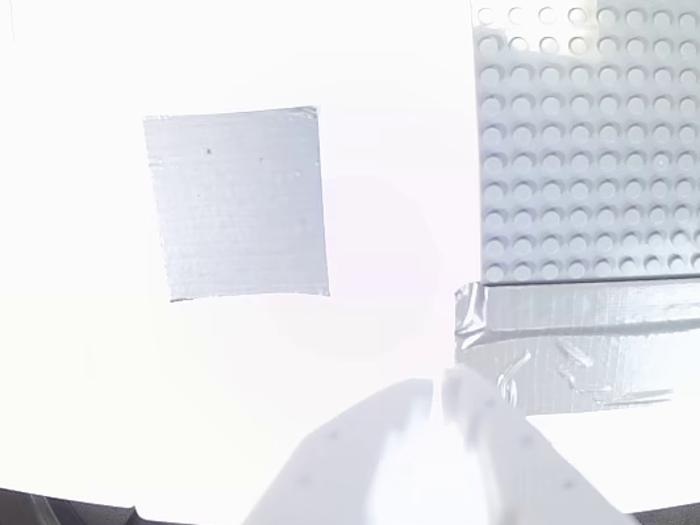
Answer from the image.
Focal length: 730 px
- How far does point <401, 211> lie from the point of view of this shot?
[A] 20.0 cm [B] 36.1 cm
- [A] 20.0 cm
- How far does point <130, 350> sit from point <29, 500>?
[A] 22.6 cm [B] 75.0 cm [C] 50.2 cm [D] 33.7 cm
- [A] 22.6 cm
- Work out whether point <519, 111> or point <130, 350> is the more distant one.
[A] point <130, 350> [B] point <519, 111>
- [A] point <130, 350>
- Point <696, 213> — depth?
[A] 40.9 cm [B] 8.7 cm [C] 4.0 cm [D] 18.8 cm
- [D] 18.8 cm
